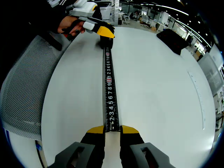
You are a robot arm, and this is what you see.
closer to camera: the blade at <109, 87> or the spot at pixel <134, 50>? The blade at <109, 87>
Depth estimate for the case at <105, 42>, please. 21.8 cm
What depth would a depth sensor at the camera report for the spot at pixel <125, 52>? 23.0 cm
Need the closer of the spot at pixel <70, 122> and the spot at pixel <53, 55> to the camera. The spot at pixel <70, 122>
How far back from the lens is the spot at pixel <64, 112>? 13.2 cm
What's the 3D distance the spot at pixel <64, 112> to the spot at pixel <134, 50>? 28.6 cm
